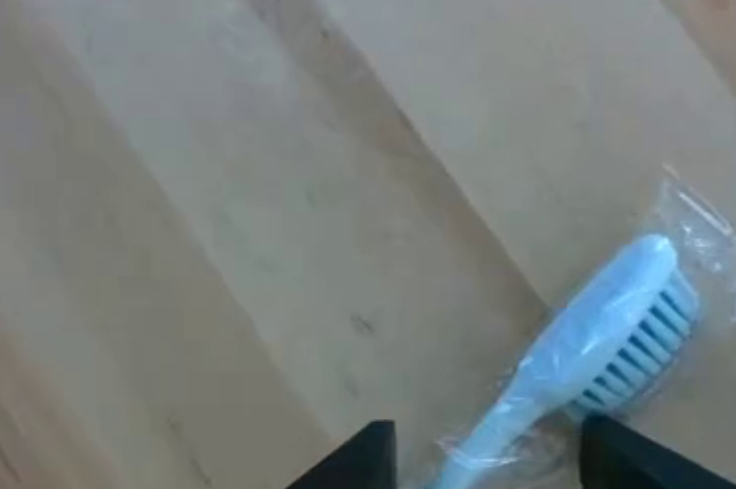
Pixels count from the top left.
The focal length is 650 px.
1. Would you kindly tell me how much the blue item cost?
Sorry, I can't tell its price.
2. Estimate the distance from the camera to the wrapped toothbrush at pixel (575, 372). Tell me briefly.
Depth: 0.09 m.
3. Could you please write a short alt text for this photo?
A light blue brush in clear plastic wrapping lies on a wooden surface near two dark gripper fingers.
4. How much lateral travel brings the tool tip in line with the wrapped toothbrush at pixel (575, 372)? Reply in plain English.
0.01 m to the right to line up with the wrapped toothbrush at pixel (575, 372).
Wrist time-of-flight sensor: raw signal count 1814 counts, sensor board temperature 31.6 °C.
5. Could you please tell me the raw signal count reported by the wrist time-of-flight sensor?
The raw signal count is 1814 counts.
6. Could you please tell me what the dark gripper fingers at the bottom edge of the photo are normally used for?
They are normally used for grasping and holding objects.
